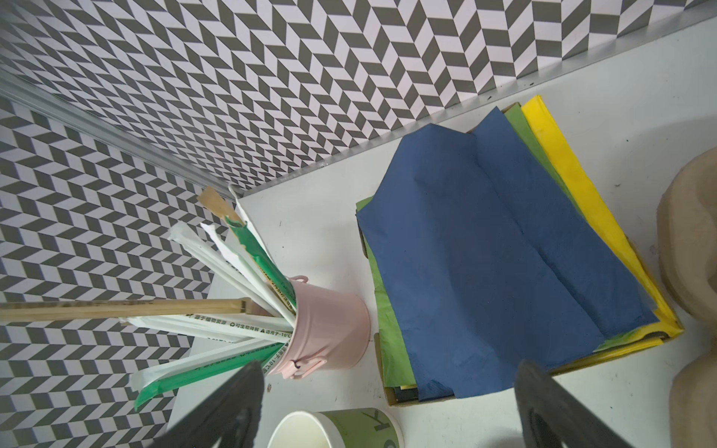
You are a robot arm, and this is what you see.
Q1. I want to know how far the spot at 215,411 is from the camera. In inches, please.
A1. 2.7

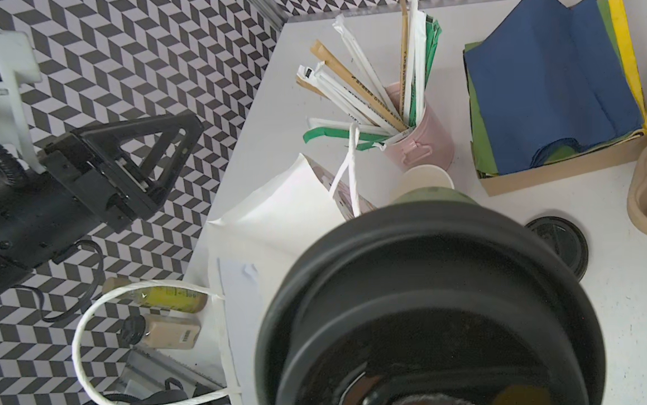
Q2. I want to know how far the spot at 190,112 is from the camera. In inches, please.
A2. 35.5

